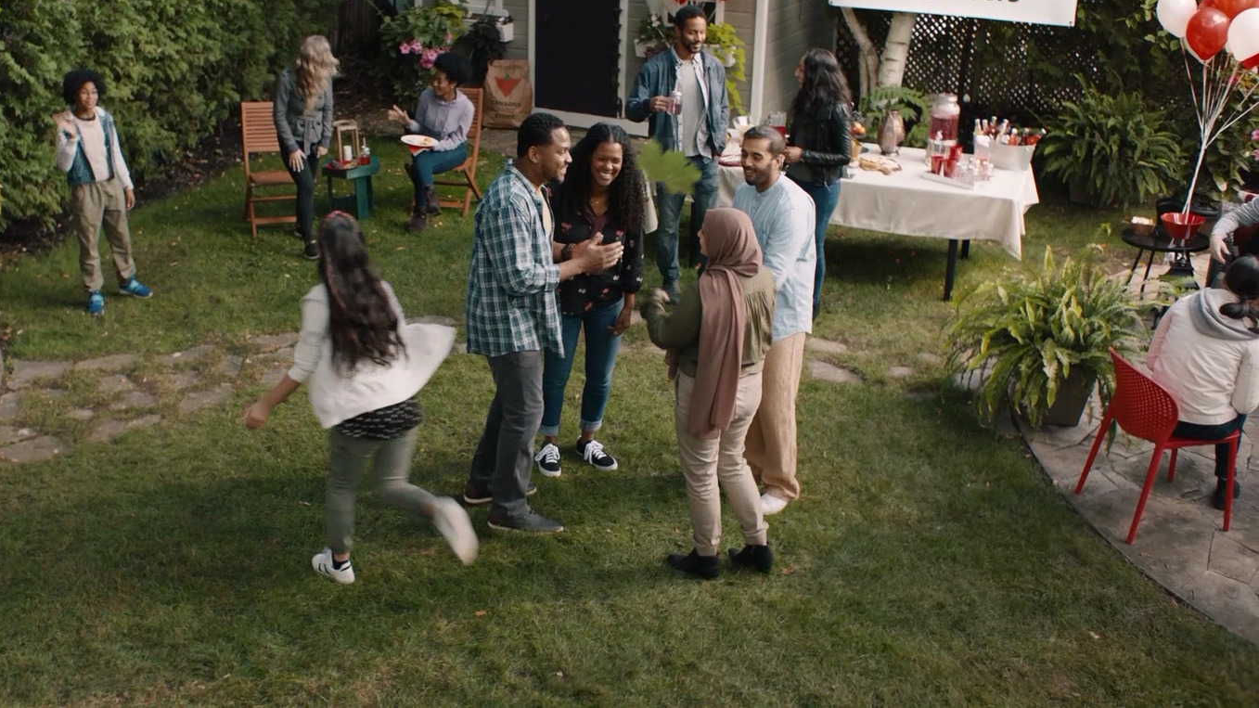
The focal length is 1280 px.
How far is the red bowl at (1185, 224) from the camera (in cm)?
839.8
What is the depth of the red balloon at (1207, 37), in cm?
860.9
